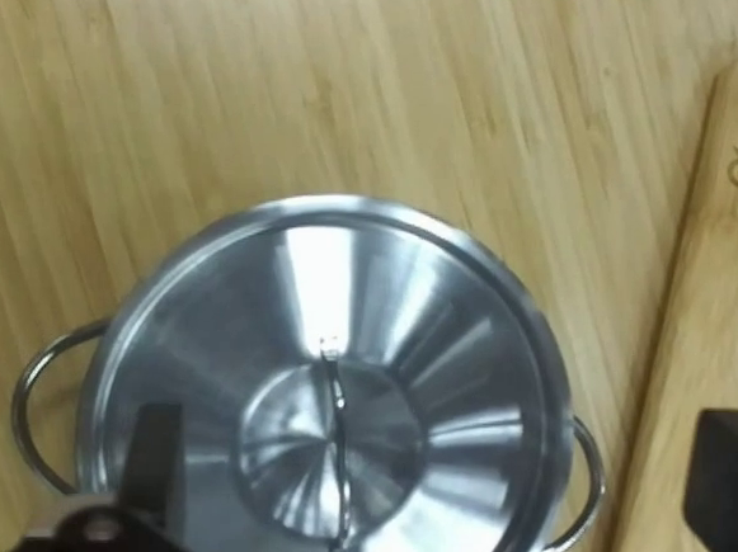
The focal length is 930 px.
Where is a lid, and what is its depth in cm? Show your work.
Location: (341, 338)
Opposite edges: (128, 299), (557, 504)
Span in the image = √((557 − 128)² + (504 − 299)²) = 475 px
Physical span ≈ 11.1 cm
Depth = focal length × physical span / span in the image = 930 × 11.1 / 475 = 21.7 cm
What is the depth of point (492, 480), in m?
0.218
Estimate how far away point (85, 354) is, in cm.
27.4
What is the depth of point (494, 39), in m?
0.277
